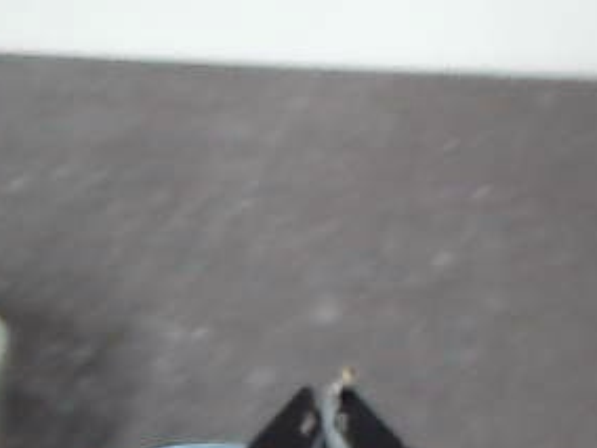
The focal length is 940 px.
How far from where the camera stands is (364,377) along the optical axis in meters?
0.517

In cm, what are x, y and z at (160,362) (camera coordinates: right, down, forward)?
(-7.8, 7.9, 53.9)

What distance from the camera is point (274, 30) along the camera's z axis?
0.843 meters

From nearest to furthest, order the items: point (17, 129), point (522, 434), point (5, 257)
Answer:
1. point (522, 434)
2. point (5, 257)
3. point (17, 129)

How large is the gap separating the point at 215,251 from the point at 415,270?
5.21 inches

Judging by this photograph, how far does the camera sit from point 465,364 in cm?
51.9

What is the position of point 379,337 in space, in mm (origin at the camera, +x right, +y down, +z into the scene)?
(47, 65, 543)

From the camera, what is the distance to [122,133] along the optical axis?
0.765m

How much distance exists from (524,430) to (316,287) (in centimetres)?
16.5

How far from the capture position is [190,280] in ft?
1.968

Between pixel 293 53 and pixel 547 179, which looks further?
pixel 293 53

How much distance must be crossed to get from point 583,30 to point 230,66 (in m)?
0.308

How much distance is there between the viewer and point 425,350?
53.1 centimetres

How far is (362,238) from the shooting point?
2.046 ft

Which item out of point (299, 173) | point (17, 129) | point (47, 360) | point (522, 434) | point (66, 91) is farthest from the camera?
point (66, 91)

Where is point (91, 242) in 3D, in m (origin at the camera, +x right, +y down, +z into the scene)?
(-0.140, 0.013, 0.644)

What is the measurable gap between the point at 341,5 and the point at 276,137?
5.88 inches

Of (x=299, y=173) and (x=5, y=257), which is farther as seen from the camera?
(x=299, y=173)

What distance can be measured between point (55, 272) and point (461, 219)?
0.883ft

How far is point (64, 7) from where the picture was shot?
879mm

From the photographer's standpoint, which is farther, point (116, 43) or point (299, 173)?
point (116, 43)

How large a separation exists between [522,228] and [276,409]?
219 millimetres

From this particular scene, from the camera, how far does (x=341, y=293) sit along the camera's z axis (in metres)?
0.579
